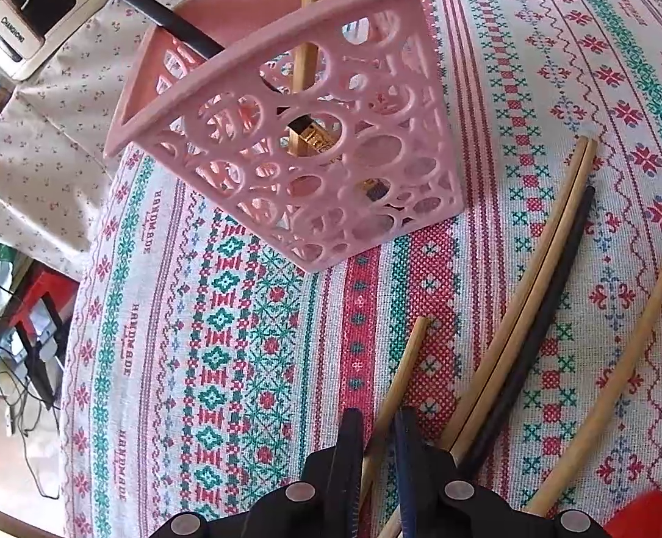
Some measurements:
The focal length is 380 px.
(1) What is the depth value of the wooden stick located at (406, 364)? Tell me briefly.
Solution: Around 12.4 centimetres.
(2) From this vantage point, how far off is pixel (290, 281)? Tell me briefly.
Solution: Maybe 15.8 centimetres.
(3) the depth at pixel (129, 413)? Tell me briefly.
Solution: 17.2 centimetres, roughly.
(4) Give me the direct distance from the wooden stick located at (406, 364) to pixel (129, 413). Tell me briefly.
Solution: About 15.1 centimetres.
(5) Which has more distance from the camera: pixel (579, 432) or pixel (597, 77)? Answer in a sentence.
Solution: Pixel (597, 77) sits farther back.
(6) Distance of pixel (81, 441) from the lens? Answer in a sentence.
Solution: I'd estimate 18.4 centimetres.
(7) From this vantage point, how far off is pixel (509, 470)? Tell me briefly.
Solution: 9.8 centimetres, roughly.
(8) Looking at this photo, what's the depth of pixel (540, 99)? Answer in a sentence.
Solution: I'd say 14.5 centimetres.
